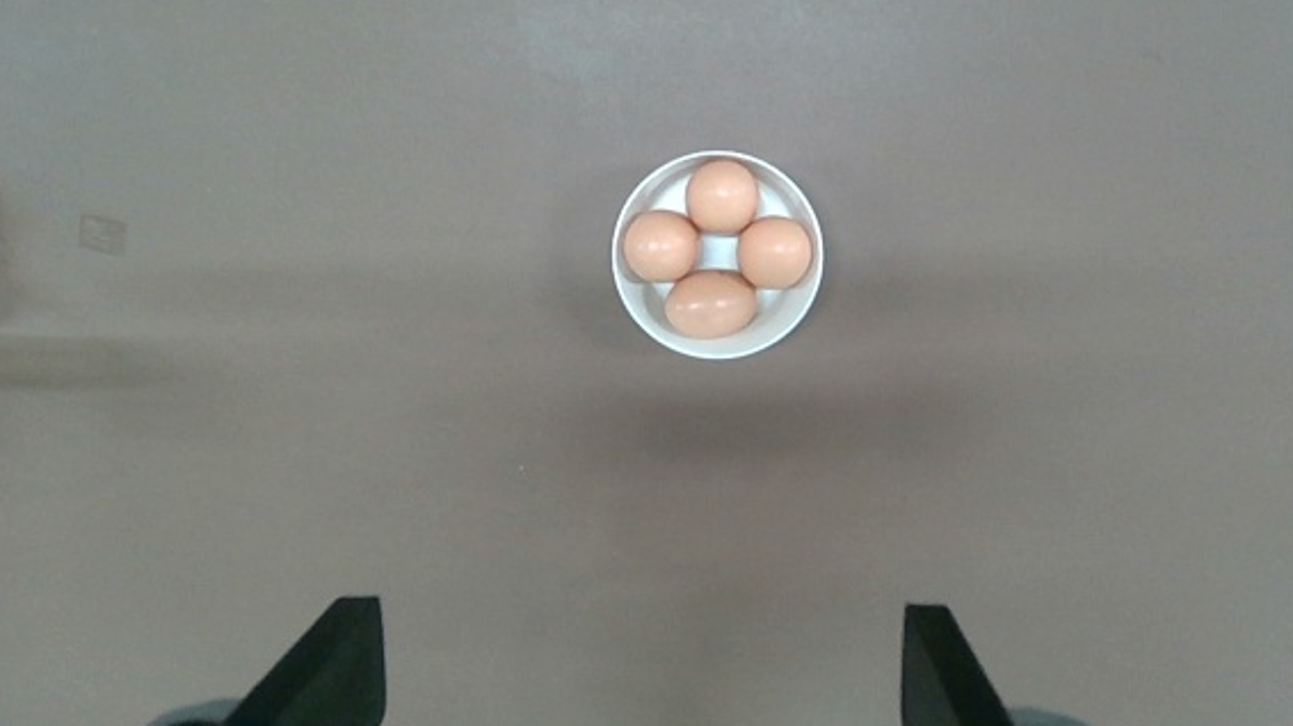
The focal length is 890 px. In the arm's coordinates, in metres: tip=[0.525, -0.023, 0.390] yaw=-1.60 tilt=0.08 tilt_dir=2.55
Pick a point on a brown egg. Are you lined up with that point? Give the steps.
Brown egg: pixel (711, 307)
Spot straight below the gripper: (709, 294)
Gap right in the image: about 0.001 m
Gap up in the image: about -0.008 m
Image right, in the arm's axes = (cos(yaw), sin(yaw)) = (cos(-1.60), sin(-1.60)) = (-0.029, -1.000)
Image up, in the arm's axes = (-sin(yaw), cos(yaw)) = (1.000, -0.029)
Move = gap right * image right + gap up * image up = 0.001 * (-0.029, -1.000) + (-0.008) * (1.000, -0.029) = (-0.008, -0.001) m
Target = tip + move = (0.525, -0.023) + (-0.008, -0.001) = (0.517, -0.024) m
Distance to move = sqrt((-0.008)^2 + (-0.001)^2) = 0.008 m
Lined up (within 0.02 m)? 0.008 < 0.02, so yes
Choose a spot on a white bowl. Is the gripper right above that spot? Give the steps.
White bowl: pixel (661, 192)
Spot straight below the gripper: (709, 294)
Gap right in the image: about -0.029 m
Gap up in the image: about 0.056 m
Image right, in the arm's axes = (cos(yaw), sin(yaw)) = (cos(-1.60), sin(-1.60)) = (-0.029, -1.000)
Image up, in the arm's axes = (-sin(yaw), cos(yaw)) = (1.000, -0.029)
Move = gap right * image right + gap up * image up = -0.029 * (-0.029, -1.000) + 0.056 * (1.000, -0.029) = (0.057, 0.027) m
Target = tip + move = (0.525, -0.023) + (0.057, 0.027) = (0.582, 0.004) m
Distance to move = sqrt(0.057^2 + 0.027^2) = 0.063 m
Lined up (within 0.02 m)? 0.063 >= 0.02, so no
